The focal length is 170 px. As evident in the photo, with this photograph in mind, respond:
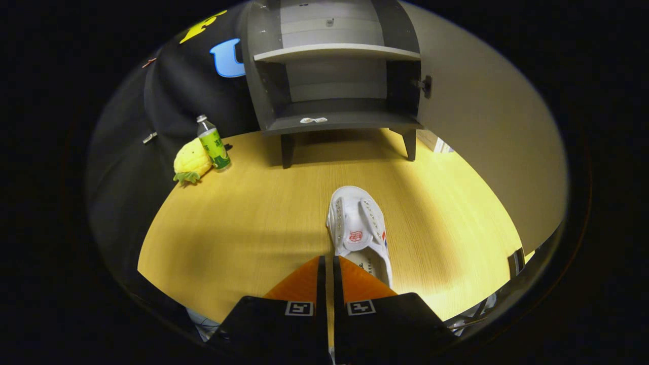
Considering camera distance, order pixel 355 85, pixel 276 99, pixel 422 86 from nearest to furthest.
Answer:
pixel 422 86 → pixel 276 99 → pixel 355 85

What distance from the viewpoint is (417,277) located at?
0.18 metres

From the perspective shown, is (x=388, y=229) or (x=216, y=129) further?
(x=216, y=129)

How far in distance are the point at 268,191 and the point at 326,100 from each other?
0.37 metres

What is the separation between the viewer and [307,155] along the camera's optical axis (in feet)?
1.38

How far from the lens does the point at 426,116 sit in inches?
9.96

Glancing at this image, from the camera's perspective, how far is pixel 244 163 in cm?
43.0

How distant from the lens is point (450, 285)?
0.16 m

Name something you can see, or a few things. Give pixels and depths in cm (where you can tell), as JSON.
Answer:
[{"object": "grey shoe cabinet", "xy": [334, 123], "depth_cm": 29.2}, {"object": "white canvas shoe", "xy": [357, 222]}, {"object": "wooden table", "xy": [243, 218], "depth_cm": 28.7}, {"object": "green-labelled bottle", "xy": [214, 145], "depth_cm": 34.9}, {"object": "small white scrap", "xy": [310, 120], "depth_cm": 31.4}, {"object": "yellow pineapple plush", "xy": [191, 161], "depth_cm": 34.9}]

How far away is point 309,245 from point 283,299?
175mm

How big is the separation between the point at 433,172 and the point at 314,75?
1.566 feet

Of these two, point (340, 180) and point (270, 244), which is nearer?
point (270, 244)

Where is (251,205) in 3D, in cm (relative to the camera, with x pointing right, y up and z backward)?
(-15.7, -3.8, -31.1)

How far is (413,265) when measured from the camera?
19.7cm

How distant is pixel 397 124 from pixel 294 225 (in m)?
0.29

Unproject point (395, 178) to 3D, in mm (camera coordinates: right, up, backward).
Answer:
(143, 26, -337)

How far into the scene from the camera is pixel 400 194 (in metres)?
0.30

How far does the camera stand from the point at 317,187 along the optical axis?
334 millimetres
